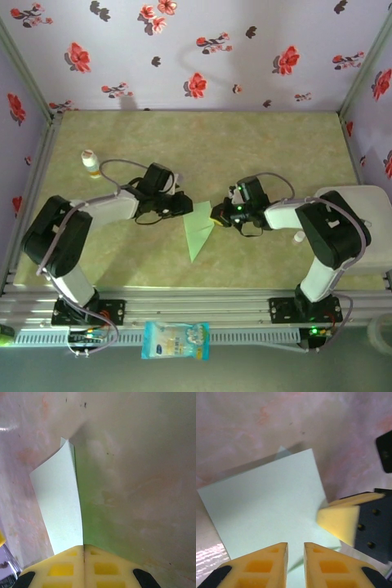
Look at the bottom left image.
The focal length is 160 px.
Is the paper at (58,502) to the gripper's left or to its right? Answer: left
